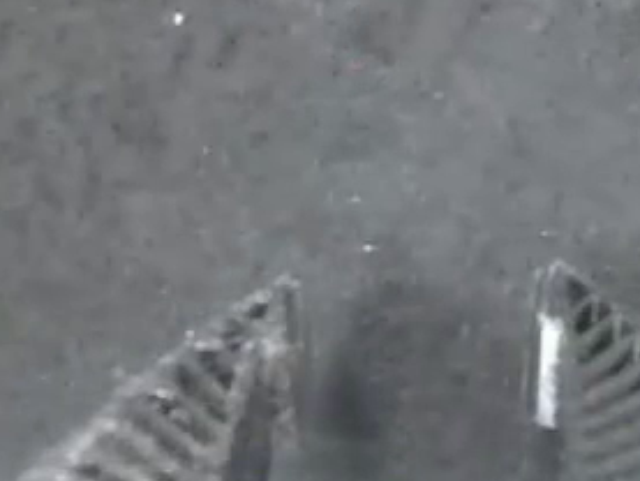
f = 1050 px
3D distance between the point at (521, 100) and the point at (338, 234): 1.1 inches
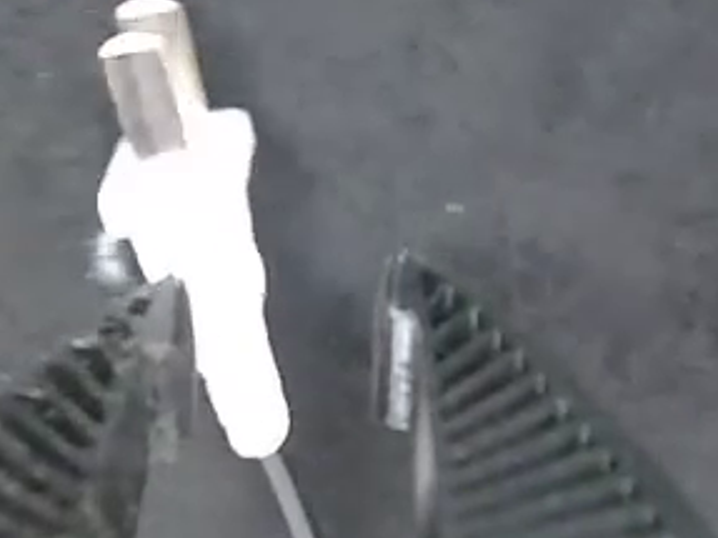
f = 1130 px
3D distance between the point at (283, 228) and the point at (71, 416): 1.5 inches
